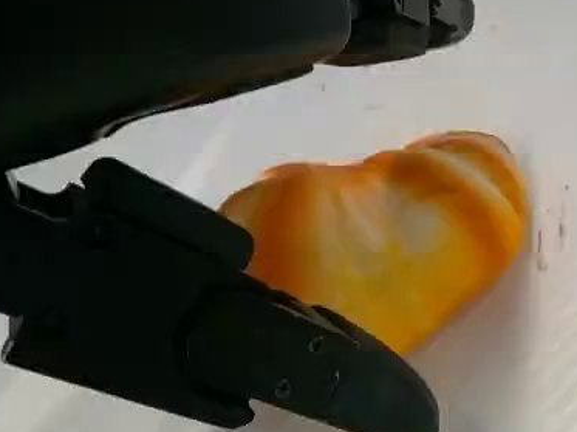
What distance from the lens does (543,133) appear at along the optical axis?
0.748 ft

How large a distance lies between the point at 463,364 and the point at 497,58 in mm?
184

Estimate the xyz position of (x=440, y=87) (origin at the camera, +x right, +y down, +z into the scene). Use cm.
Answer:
(7.4, -6.3, 29.0)

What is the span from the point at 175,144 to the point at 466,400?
262mm

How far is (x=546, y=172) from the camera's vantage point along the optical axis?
0.209 meters

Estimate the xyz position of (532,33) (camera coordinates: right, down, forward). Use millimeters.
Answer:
(124, -93, 296)

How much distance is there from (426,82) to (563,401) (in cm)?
19.4

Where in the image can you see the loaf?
(390, 231)

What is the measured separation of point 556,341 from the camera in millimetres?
154

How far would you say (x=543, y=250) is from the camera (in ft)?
0.595

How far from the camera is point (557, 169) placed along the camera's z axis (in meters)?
0.207

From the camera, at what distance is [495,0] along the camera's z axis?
1.130ft

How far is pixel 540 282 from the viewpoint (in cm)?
17.2

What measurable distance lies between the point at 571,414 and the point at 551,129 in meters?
0.126

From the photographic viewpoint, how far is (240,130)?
348 millimetres
